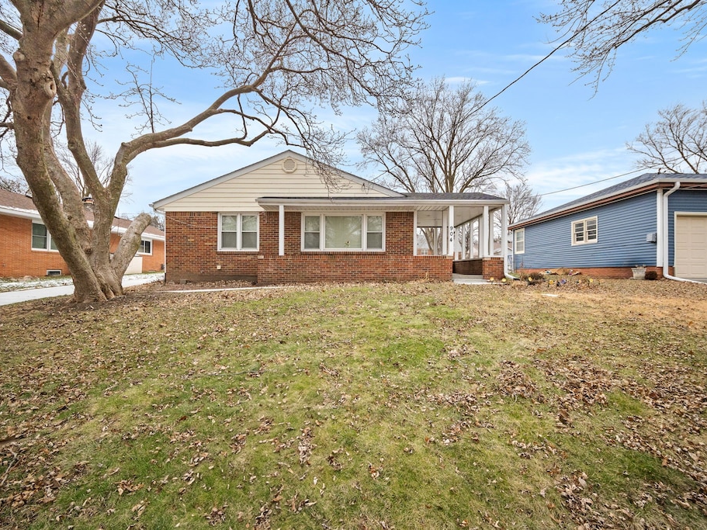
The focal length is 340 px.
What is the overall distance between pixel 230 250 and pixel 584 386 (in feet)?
42.9

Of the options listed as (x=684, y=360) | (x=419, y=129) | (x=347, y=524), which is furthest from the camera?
(x=419, y=129)

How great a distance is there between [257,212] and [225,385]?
1107cm

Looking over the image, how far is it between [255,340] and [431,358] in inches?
103

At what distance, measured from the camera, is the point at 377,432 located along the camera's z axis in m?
3.11

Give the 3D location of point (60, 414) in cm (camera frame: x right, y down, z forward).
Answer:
(-288, 147, 342)

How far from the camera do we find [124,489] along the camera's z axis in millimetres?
2583

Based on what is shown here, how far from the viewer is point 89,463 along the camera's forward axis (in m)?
2.81

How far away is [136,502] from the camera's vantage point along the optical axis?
2487mm

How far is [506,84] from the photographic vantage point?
6929 millimetres

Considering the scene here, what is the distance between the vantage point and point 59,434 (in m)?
3.13

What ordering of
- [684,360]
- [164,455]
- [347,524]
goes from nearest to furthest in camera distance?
[347,524] → [164,455] → [684,360]

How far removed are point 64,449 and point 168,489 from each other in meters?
1.15

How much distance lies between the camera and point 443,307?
6.95 m

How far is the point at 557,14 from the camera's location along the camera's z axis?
4751 mm

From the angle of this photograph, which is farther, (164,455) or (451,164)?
(451,164)

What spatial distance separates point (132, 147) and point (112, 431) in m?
8.20

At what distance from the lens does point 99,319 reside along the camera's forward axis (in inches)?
251

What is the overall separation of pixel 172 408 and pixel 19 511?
3.99 ft

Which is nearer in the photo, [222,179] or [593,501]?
[593,501]

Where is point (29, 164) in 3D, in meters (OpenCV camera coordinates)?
(-5.43, -1.69, 5.83)

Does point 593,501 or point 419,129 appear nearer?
point 593,501

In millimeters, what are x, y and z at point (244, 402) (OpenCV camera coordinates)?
(-1124, 1424, 3582)
